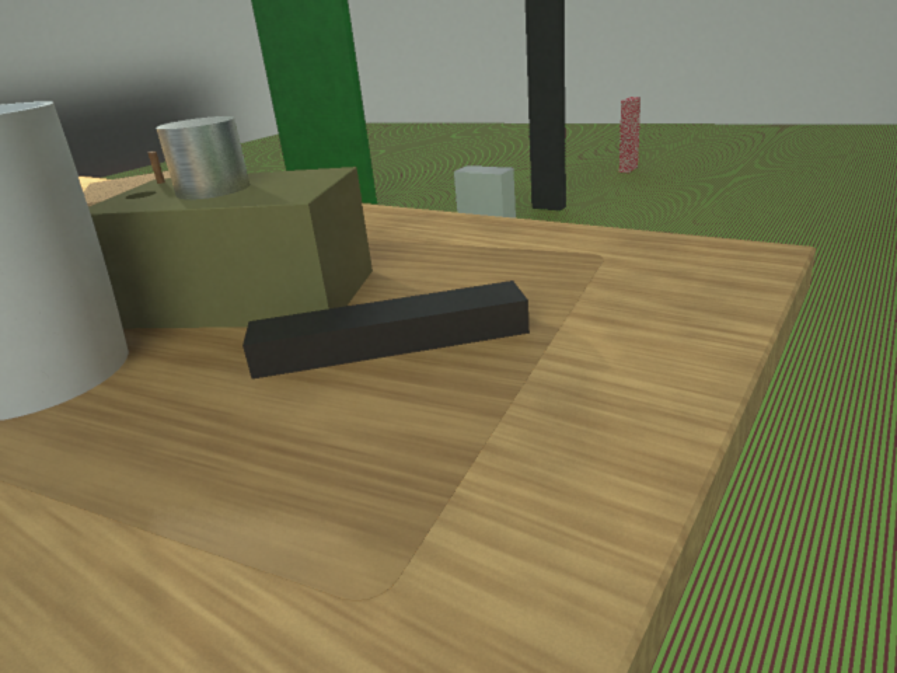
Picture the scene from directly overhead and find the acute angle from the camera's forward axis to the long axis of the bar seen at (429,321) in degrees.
82°.
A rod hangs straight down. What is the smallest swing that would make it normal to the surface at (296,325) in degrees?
0°.
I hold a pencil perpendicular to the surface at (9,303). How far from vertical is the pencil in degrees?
87°.
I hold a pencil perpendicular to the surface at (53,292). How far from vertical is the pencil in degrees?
87°.
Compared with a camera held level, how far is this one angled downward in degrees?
27°.
